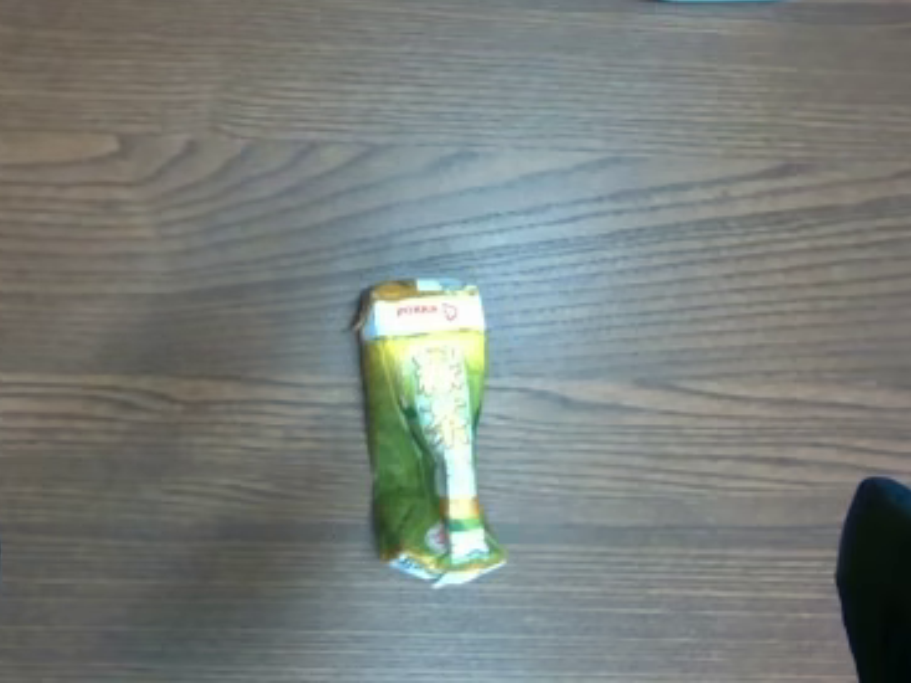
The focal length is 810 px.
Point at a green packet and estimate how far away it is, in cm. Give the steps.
Location: (425, 334)
Edges: (417, 282), (443, 584)
Size in the image = √((443 - 417)² + (584 - 282)²) = 303 px
Real size ≈ 13.6 cm
Distance = focal length · real size / size in the image = 810 · 13.6 / 303 = 36.4 cm
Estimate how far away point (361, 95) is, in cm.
42.9
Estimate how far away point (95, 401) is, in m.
0.397
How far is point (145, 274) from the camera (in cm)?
40.7
